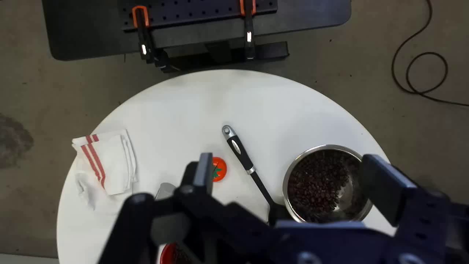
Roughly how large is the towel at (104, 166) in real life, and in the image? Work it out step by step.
Actual size ≈ 20.0 cm
Edges: (99, 133), (112, 213)
Size in the image = √((112 − 99)² + (213 − 133)²) = 81 px
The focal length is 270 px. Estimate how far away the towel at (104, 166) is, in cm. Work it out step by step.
Depth = focal length × actual size / size in the image = 270 × 20.0 / 81 = 66.7 cm
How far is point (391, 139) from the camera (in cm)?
132.8
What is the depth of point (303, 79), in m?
1.33
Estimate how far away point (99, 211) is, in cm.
66.9
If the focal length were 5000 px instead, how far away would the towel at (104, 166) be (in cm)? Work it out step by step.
Depth = focal length × actual size / size in the image = 5000 × 20.0 / 81 = 1234.6 cm
